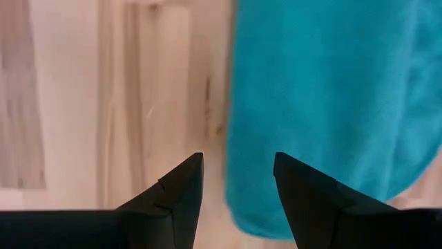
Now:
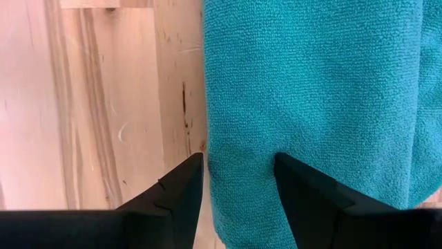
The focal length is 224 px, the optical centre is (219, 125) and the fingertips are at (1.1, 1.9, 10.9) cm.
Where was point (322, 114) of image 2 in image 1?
[327, 112]
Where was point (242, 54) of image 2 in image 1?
[265, 57]
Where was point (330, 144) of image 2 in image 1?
[330, 140]
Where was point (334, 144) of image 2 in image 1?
[333, 140]
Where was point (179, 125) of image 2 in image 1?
[201, 111]
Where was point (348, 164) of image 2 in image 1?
[343, 159]
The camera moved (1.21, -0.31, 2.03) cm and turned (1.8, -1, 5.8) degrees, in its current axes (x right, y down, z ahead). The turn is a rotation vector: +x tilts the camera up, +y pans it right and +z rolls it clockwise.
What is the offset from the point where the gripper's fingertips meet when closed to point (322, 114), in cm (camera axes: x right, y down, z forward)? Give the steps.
In image 1: (327, 112)
Lens distortion: small
Without the rotation = (327, 112) rotated by (-1.8, 1, -5.8) degrees = (330, 108)
Shift in x = 330 - 322 = 8 px, too small to triangulate
Estimated depth: about 10.8 cm
Right of the camera = (x - centre x) * depth / focal length = (322 - 219) * 10.8 / 224 = 5.0 cm
Down from the camera = (y - centre y) * depth / focal length = (114 - 125) * 10.8 / 224 = -0.5 cm
From the fingertips = (right, down, depth) - fingertips = (5.0, -0.5, 10.8) - (1.1, 1.9, 10.9) = (3.9, -2.4, -0.1) cm
Between the fingers? no
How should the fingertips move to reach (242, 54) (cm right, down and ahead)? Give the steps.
In image 1: (265, 57)
Lens distortion: small
Without the rotation = (265, 57) rotated by (-1.8, 1, -5.8) degrees = (262, 60)
Shift in x = 262 - 242 = 20 px
Pixels from centre = 262 - 219 = 43 px
Depth = (focal length * move right - pixels from centre * move ahead) / shift = (224 * 1.21 - 43 * 2.03) / 20 = (271.04 - 87.29) / 20 = 183.75 / 20 = 9.2 cm
Right of the camera = (x - centre x) * depth / focal length = (242 - 219) * 9.2 / 224 = 0.9 cm
Down from the camera = (y - centre y) * depth / focal length = (54 - 125) * 9.2 / 224 = -2.9 cm
From the fingertips = (right, down, depth) - fingertips = (0.9, -2.9, 9.2) - (1.1, 1.9, 10.9) = (-0.2, -4.8, -1.7) cm
Between the fingers? no
